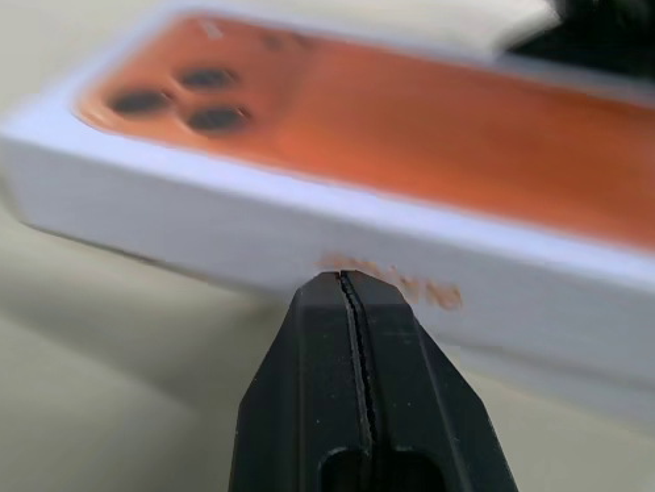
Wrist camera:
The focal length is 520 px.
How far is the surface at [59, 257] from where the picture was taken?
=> 121 mm
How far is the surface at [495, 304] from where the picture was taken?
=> 101 mm
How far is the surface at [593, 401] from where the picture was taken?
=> 118 mm
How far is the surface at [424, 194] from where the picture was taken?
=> 101 mm
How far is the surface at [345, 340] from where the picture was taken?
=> 69 mm
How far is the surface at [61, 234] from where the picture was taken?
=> 126 mm
